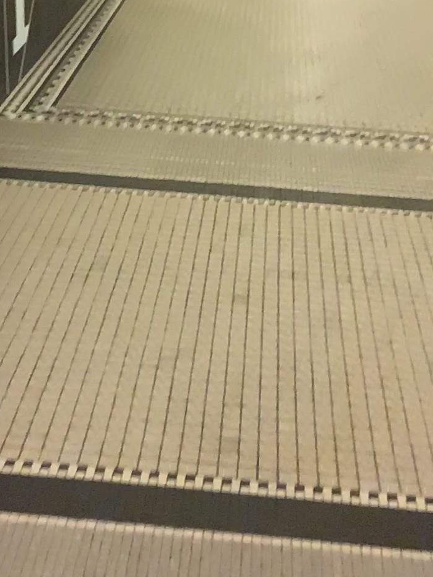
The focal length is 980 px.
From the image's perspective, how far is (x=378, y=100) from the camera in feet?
14.8

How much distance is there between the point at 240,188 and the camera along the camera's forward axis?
3.56 m

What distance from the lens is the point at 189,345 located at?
8.74 ft

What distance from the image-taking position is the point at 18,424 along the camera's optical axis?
2326 mm

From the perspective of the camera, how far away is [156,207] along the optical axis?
3381 mm

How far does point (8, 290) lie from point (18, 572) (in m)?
1.07

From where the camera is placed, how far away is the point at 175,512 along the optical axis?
2.11 meters

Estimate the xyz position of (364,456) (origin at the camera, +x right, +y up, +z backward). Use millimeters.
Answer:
(339, -382, -2304)

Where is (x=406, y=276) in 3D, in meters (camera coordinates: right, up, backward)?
(0.59, 0.04, -3.08)

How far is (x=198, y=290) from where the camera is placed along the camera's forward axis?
2911 mm

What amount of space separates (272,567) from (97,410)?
62cm

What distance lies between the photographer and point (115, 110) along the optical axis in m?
4.25

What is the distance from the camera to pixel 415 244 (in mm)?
3275

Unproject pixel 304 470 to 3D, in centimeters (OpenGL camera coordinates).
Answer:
(20, -40, -225)
